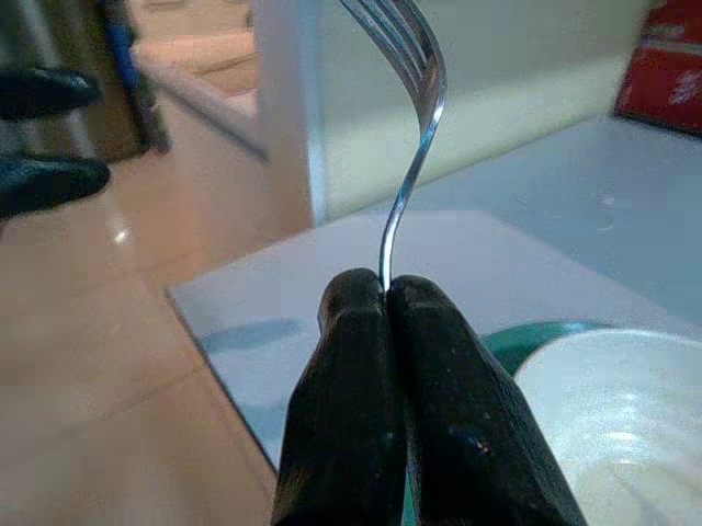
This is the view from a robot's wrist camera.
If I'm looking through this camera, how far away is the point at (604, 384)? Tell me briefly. Somewhere near 22.1 cm.
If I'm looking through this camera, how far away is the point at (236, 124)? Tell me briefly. Somewhere near 53.0 cm.
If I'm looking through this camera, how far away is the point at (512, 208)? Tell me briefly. Somewhere near 44.3 cm.
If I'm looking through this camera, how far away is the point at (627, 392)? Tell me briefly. Somewhere near 21.8 cm.
